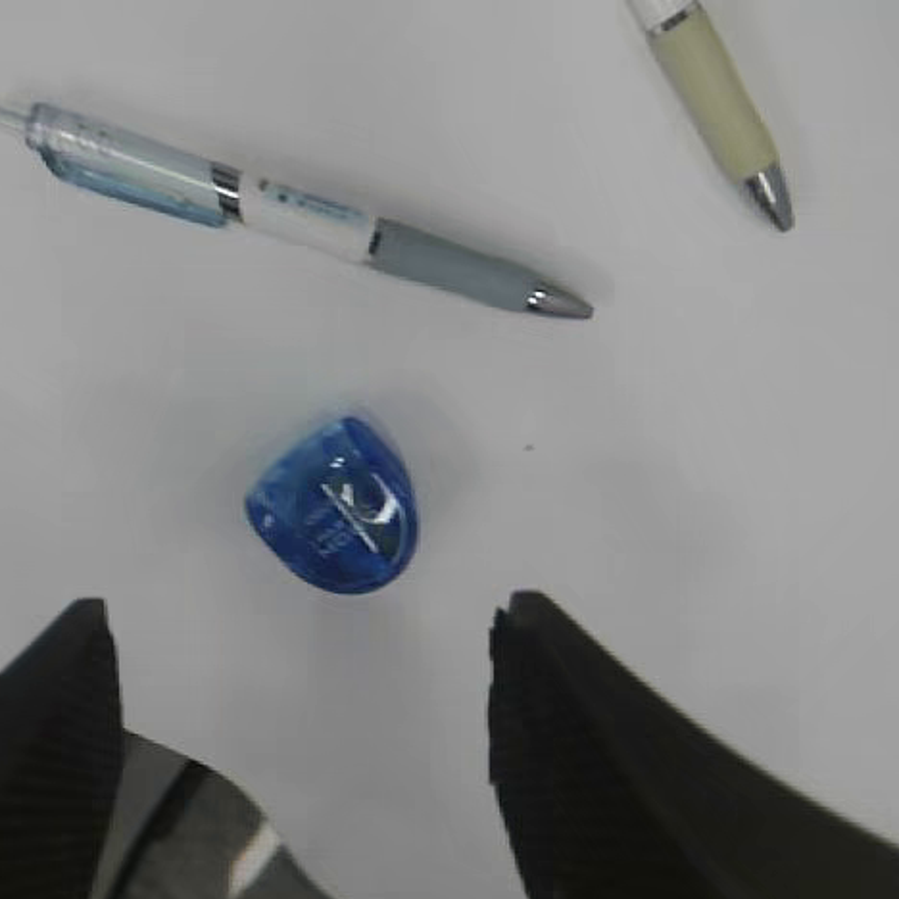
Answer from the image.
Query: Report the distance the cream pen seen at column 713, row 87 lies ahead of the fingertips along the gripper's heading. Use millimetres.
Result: 117 mm.
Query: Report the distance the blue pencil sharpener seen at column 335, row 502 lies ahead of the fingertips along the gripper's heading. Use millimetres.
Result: 101 mm.
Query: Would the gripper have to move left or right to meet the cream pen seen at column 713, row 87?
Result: Right.
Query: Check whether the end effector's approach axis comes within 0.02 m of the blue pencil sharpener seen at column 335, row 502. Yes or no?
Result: No.
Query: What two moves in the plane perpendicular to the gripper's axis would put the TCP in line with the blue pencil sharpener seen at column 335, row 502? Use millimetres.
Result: Right 10 mm and down 39 mm.
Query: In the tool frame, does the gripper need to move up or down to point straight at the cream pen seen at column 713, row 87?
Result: Up.
